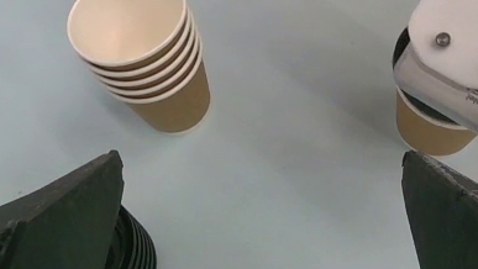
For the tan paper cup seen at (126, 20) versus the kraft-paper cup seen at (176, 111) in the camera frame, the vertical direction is up.
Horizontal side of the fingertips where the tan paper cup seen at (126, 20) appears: left
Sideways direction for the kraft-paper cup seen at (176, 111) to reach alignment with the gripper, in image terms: right.
